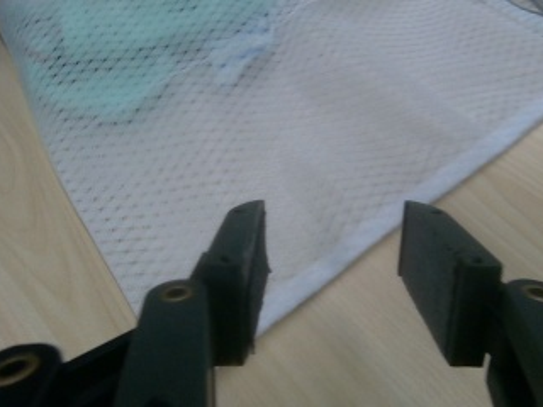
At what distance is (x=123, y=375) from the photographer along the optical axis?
0.052m

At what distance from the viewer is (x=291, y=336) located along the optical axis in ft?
0.500

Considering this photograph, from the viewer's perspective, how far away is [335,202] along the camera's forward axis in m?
0.180

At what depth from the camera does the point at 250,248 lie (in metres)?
0.079

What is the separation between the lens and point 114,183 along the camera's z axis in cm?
20.0

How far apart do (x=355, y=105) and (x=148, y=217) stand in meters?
0.128

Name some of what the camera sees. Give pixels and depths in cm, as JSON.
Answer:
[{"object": "hem", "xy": [363, 239], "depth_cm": 16.9}]

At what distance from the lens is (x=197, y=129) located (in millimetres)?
212

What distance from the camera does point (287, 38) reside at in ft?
0.791

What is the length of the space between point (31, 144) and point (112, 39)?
84 millimetres

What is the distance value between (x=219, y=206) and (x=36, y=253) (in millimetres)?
90

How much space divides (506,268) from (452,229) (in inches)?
4.12

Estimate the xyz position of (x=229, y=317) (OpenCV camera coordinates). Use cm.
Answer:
(-0.8, 2.2, 7.3)

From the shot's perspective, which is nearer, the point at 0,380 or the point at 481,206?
the point at 0,380

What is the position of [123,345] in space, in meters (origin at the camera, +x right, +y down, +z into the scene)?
(-0.026, 0.025, 0.067)

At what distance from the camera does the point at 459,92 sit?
0.208 m

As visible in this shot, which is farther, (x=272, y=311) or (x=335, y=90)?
(x=335, y=90)
